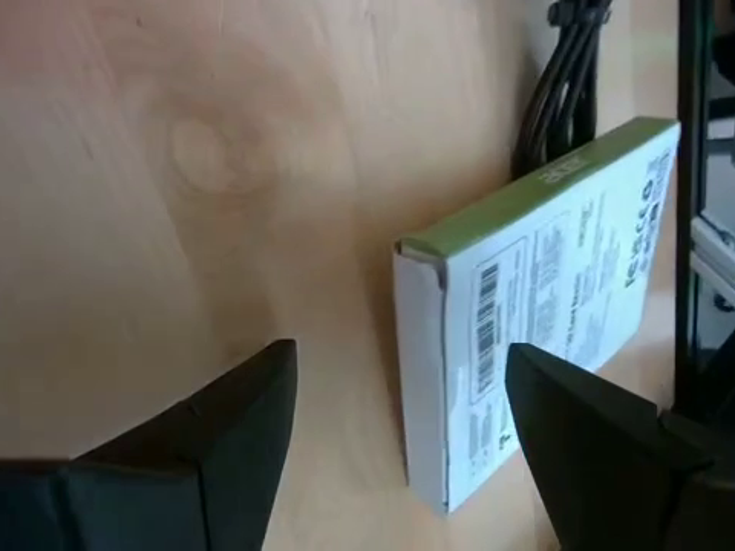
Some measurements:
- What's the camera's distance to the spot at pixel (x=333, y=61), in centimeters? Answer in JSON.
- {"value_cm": 10.9}
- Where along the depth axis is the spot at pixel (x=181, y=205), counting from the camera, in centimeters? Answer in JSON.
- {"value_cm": 9.1}
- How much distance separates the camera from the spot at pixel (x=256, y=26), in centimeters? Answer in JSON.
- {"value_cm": 9.6}
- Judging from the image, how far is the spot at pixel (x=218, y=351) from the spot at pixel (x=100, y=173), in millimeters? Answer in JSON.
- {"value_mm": 40}
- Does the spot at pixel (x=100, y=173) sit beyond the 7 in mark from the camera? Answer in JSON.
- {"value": false}
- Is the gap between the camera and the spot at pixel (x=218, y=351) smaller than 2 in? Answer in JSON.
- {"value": false}
